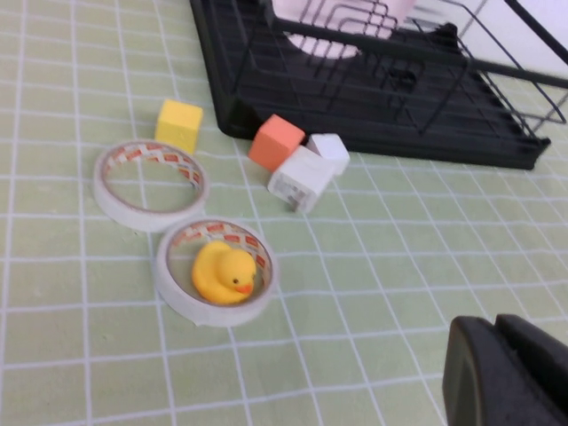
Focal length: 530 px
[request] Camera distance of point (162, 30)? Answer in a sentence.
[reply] Point (162, 30) appears at a camera distance of 24.7 inches.
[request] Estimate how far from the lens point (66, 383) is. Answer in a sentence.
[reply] In camera coordinates, point (66, 383) has a depth of 12.6 inches.
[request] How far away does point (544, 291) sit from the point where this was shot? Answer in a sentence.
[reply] Point (544, 291) is at a depth of 20.7 inches.
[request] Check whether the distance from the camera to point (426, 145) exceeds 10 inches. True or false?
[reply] True
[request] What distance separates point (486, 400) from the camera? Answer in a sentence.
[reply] The scene depth at point (486, 400) is 3.2 inches.
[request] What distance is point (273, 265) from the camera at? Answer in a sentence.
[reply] By my estimate, point (273, 265) is 16.2 inches from the camera.
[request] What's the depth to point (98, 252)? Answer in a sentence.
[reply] The camera sees point (98, 252) at a depth of 15.4 inches.
